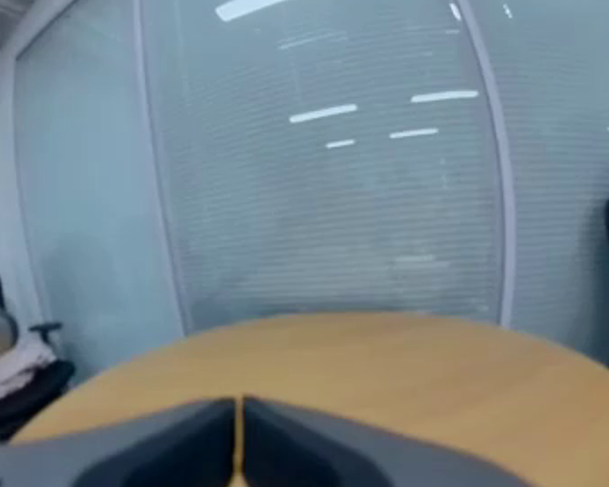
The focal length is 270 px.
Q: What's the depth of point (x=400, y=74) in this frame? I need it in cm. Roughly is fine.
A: Around 72 cm.
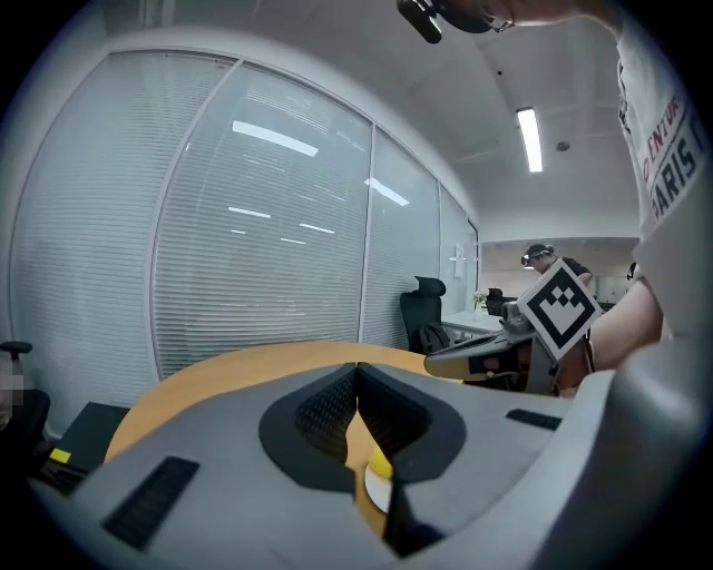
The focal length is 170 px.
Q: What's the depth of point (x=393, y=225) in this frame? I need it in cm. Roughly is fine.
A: Around 124 cm.
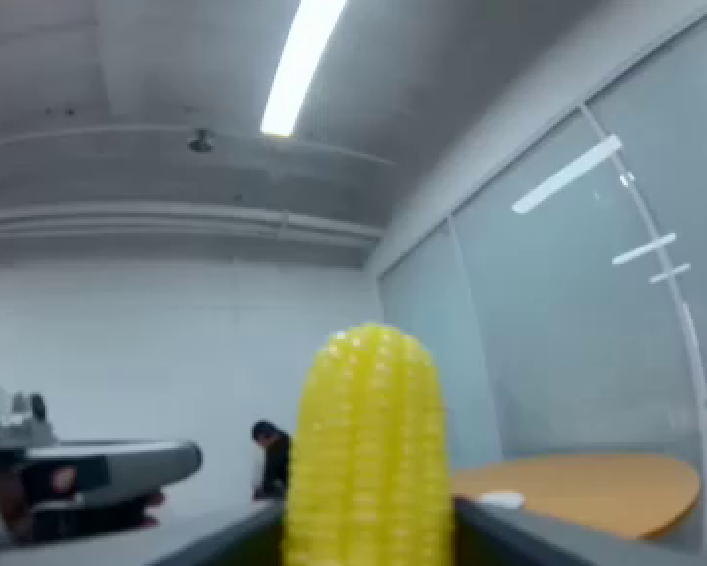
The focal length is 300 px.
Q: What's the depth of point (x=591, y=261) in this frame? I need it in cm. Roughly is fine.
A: Around 120 cm.
